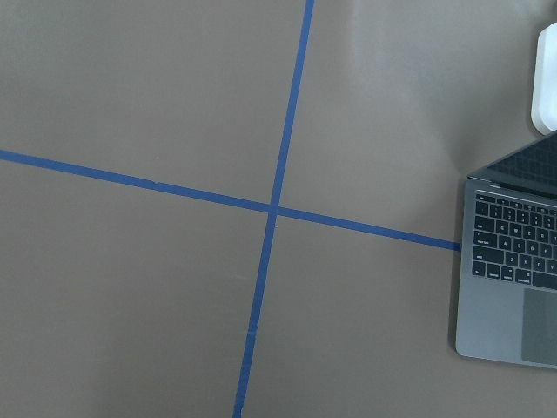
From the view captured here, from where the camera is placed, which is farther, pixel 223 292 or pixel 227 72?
pixel 227 72

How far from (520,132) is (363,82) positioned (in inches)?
8.85

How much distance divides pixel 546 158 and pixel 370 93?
211mm

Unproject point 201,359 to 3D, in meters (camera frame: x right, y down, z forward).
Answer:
(-0.081, 0.156, 0.423)

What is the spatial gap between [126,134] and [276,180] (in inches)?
6.93

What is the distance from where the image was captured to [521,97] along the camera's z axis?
0.551 metres

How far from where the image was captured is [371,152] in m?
0.499

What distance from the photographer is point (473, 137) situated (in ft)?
1.728

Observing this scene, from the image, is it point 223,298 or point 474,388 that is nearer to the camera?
point 223,298

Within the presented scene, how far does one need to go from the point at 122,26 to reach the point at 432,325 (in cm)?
50.5

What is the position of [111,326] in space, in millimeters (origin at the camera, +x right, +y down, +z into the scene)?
(-171, 119, 415)

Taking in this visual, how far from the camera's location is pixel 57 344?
0.403 m

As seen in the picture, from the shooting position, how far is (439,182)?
50.6 cm

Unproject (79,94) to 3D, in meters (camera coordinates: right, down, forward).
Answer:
(-0.223, -0.130, 0.452)

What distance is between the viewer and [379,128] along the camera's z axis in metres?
0.506

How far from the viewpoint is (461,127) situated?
52.6cm

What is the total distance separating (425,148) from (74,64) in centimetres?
43.0

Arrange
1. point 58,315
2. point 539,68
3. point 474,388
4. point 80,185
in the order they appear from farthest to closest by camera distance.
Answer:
point 539,68, point 474,388, point 80,185, point 58,315

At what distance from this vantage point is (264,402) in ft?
1.397

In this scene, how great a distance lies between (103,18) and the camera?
0.472 m

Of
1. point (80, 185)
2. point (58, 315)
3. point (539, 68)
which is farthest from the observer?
point (539, 68)

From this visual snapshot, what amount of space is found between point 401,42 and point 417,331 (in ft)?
1.210

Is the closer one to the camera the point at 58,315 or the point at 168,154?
the point at 58,315
